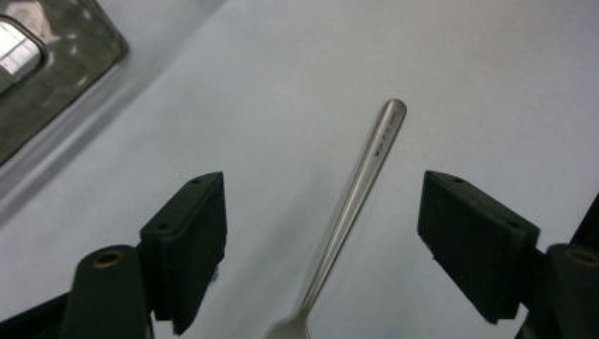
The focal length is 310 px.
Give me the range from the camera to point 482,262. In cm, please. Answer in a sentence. Point 482,262 sits 7.5 centimetres from the camera.
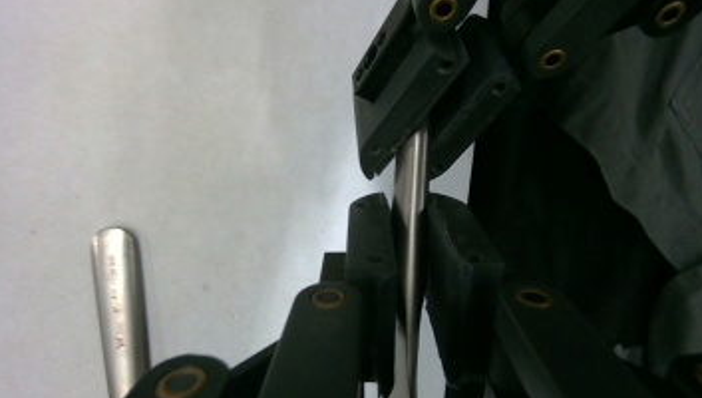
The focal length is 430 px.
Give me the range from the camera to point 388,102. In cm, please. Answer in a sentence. Point 388,102 sits 9.7 centimetres from the camera.
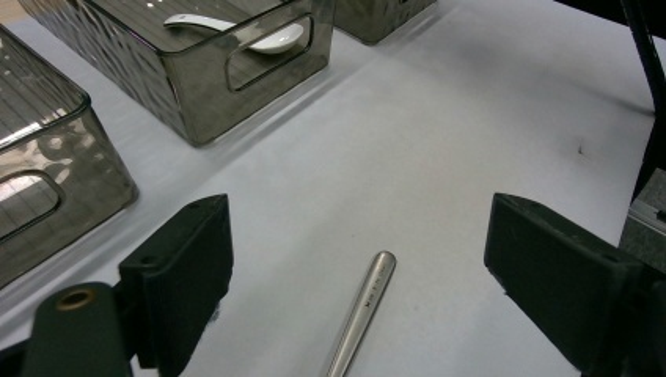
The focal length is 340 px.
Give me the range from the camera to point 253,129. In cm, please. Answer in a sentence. Point 253,129 sits 25.9 centimetres from the camera.
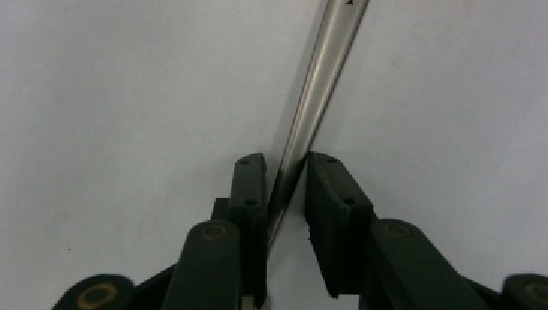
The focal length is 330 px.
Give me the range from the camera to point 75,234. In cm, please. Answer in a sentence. Point 75,234 sits 10.7 centimetres from the camera.
